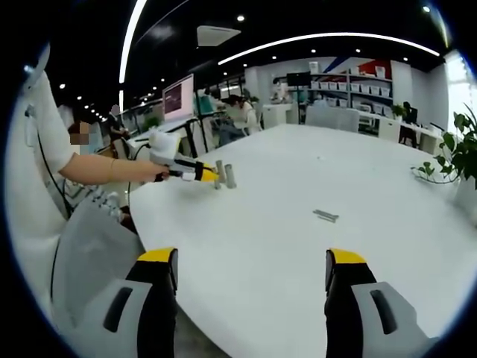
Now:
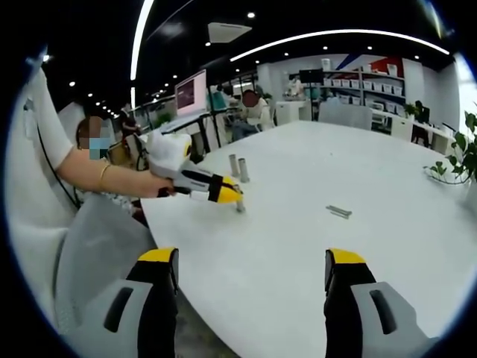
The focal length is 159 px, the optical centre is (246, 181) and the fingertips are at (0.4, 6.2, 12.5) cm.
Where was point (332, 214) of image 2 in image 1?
[319, 219]
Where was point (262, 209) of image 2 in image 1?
[250, 214]
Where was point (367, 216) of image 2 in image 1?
[355, 219]
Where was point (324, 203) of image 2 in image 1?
[311, 207]
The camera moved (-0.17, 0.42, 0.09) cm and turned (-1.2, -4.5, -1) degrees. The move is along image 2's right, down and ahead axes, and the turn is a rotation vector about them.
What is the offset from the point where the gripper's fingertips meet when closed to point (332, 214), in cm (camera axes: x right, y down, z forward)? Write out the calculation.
Same point in image 1: (319, 219)
Lens distortion: too large to triangulate
Estimated depth: about 27.4 cm
Right of the camera: about 17.0 cm
Down from the camera: about 6.5 cm
Offset = (right, down, depth) - fingertips = (17.0, 6.5, 27.4) - (0.4, 6.2, 12.5) = (16.6, 0.3, 14.9) cm
Would closing now pinch that exact spot? no
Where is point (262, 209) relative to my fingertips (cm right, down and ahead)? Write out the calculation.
Same point in image 1: (250, 214)
Lens distortion: small
With the camera's turn undone = (250, 214) rotated by (1.2, 4.5, 1) degrees = (262, 211)
Shift in y = 211 - 209 = 2 px, too small to triangulate
Estimated depth: about 32.5 cm
Right of the camera: about 3.4 cm
Down from the camera: about 5.9 cm
Offset = (right, down, depth) - fingertips = (3.4, 5.9, 32.5) - (0.4, 6.2, 12.5) = (3.0, -0.3, 20.0) cm
Would closing now pinch that exact spot? no
